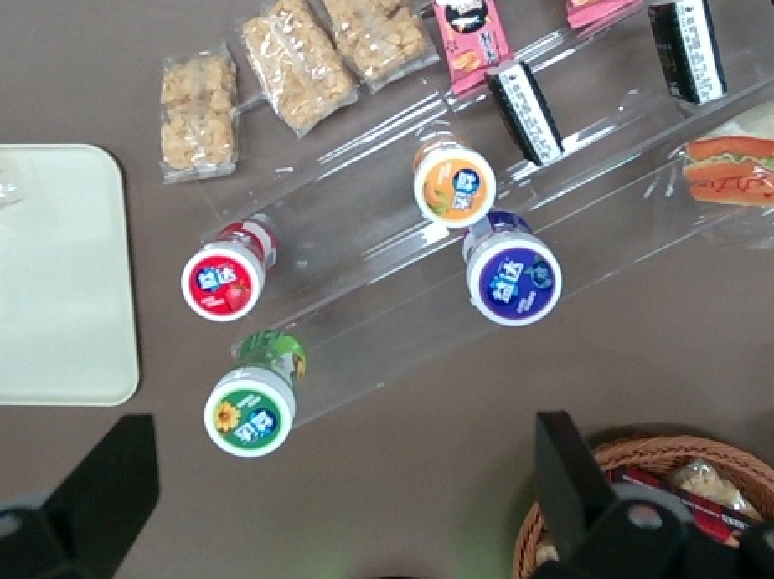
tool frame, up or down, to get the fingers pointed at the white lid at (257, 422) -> down
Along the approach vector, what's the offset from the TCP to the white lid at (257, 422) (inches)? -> 9.3
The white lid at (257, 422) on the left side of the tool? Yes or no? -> Yes.
